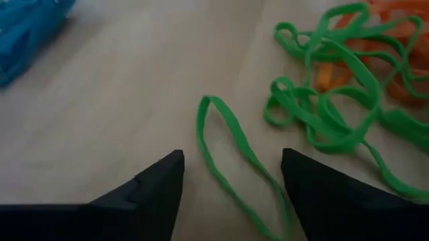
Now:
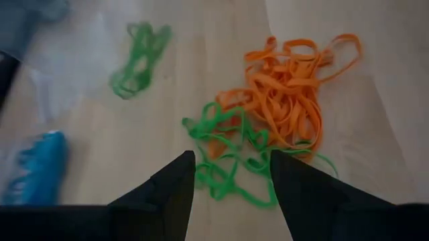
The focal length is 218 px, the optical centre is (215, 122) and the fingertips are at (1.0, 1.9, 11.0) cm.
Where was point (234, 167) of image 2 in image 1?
[369, 119]
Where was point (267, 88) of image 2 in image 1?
out of view
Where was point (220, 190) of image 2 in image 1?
[334, 142]
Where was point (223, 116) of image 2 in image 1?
[363, 30]
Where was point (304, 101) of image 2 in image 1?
out of view
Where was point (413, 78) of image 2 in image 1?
out of view
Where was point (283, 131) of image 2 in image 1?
out of view
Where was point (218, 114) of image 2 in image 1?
[355, 22]
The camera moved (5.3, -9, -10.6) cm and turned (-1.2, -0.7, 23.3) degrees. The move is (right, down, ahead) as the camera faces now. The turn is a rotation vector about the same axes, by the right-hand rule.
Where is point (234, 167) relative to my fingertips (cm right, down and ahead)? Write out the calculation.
In image 1: (369, 119)
Lens distortion: small
With the camera's turn undone = (369, 119) rotated by (1.2, 0.7, -23.3) degrees = (359, 53)
Shift in x = 359 − 234 = 125 px
Pixels from centre = 359 − 215 = 144 px
Depth = (focal length × move right − pixels from centre × move ahead) ÷ shift = (218 × 5.3 − 144 × (-10.6)) ÷ 125 = (1155.4 − (-1526.4)) ÷ 125 = 2681.8 ÷ 125 = 21.5 cm
Right of the camera = (x − centre x) × depth ÷ focal length = (234 − 215) × 21.5 ÷ 218 = 1.9 cm
Down from the camera = (y − centre y) × depth ÷ focal length = (167 − 122) × 21.5 ÷ 218 = 4.4 cm
From the fingertips = (right, down, depth) − fingertips = (1.9, 4.4, 21.5) − (1.0, 1.9, 11.0) = (0.9, 2.5, 10.5) cm
Between the fingers? no
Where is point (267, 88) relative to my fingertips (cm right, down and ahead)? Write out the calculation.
In image 1: out of view, so can't triangulate
Estimated depth ≈ 21.6 cm
Right of the camera = (x − centre x) × depth ÷ focal length = (267 − 215) × 21.6 ÷ 218 = 5.2 cm
Down from the camera = (y − centre y) × depth ÷ focal length = (88 − 122) × 21.6 ÷ 218 = -3.4 cm
From the fingertips = (right, down, depth) − fingertips = (5.2, -3.4, 21.6) − (1.0, 1.9, 11.0) = (4.2, -5.3, 10.6) cm
Between the fingers? no
